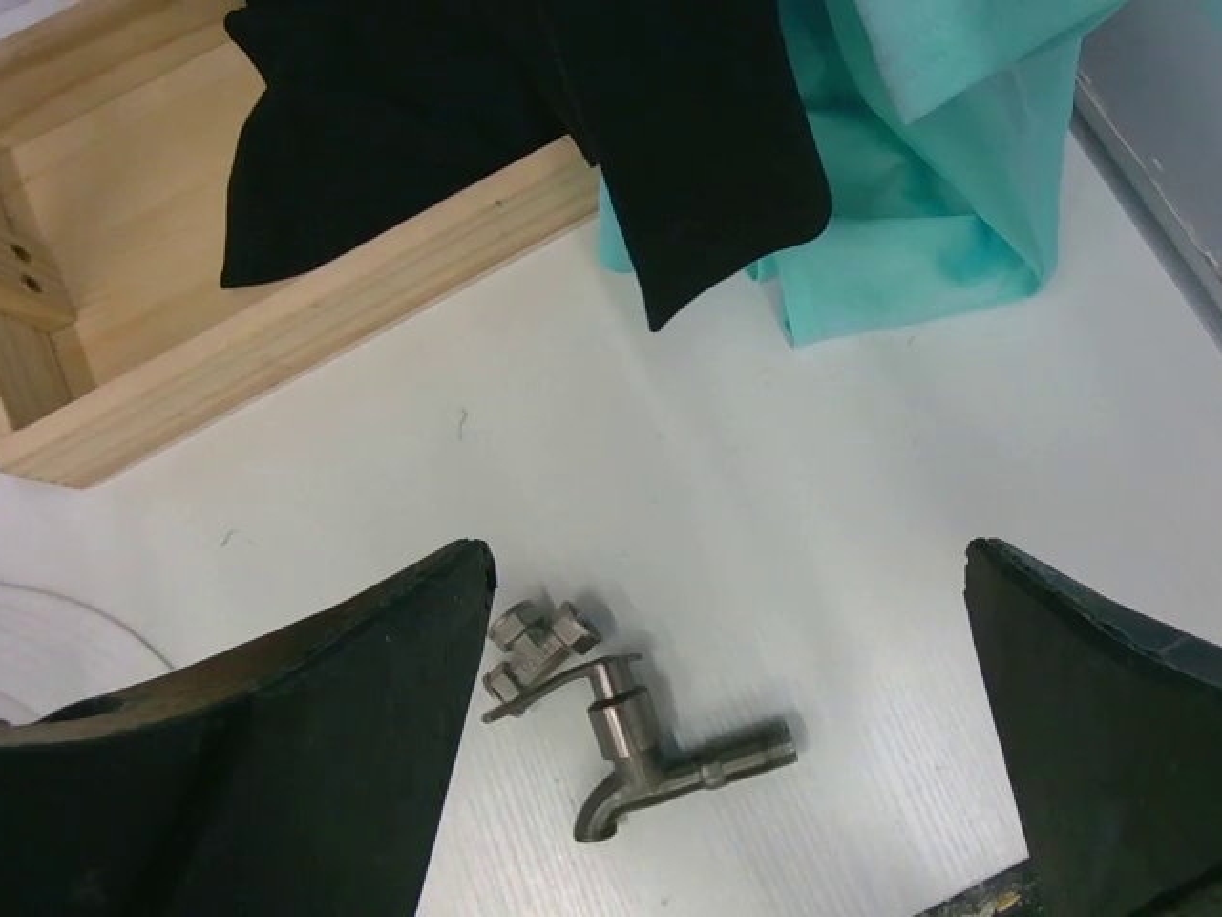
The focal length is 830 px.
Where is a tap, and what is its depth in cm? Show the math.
Pixel: (650, 778)
Edge pixels: (607, 655), (667, 802)
Size in the image = √((667 - 607)² + (802 - 655)²) = 159 px
Real size ≈ 7.0 cm
Depth = focal length × real size / size in the image = 830 × 7.0 / 159 = 36.5 cm
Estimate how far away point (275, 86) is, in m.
0.454
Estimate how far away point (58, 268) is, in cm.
46.5
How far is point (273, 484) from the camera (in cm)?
43.4
